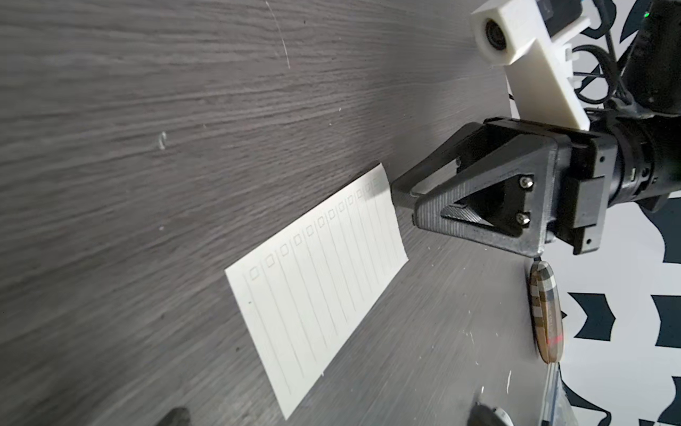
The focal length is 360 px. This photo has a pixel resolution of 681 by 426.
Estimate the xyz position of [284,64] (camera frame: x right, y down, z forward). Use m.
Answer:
(-0.028, -0.069, 0.178)

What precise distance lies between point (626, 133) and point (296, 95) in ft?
0.66

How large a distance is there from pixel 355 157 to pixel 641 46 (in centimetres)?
17.6

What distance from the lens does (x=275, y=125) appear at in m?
0.17

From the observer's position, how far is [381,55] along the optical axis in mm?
265

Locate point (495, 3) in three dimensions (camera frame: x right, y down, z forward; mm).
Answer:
(81, -103, 196)

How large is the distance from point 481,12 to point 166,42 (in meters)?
0.17

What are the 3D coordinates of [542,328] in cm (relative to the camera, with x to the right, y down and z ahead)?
(32.9, 17.8, 59.6)

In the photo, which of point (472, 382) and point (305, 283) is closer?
point (305, 283)

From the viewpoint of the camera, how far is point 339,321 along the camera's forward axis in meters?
0.19

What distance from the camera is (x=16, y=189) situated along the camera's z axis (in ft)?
0.29

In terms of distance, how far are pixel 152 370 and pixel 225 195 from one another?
0.06 m

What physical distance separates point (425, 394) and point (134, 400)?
219 mm

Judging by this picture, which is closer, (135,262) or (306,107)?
(135,262)

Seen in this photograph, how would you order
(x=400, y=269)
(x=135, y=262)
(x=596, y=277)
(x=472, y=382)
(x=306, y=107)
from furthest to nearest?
(x=596, y=277), (x=472, y=382), (x=400, y=269), (x=306, y=107), (x=135, y=262)

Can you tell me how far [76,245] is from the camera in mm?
97

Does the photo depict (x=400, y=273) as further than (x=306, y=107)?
Yes

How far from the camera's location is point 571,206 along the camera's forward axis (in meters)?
0.20

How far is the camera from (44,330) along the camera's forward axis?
0.09 meters

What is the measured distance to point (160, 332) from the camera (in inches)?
4.46

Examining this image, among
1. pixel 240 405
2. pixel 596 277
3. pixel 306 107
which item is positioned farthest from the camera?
pixel 596 277

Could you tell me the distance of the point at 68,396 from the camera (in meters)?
0.09

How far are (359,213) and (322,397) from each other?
0.325 feet
